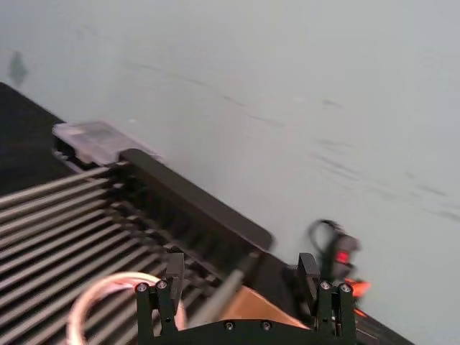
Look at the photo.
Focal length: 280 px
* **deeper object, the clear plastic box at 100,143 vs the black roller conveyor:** the clear plastic box
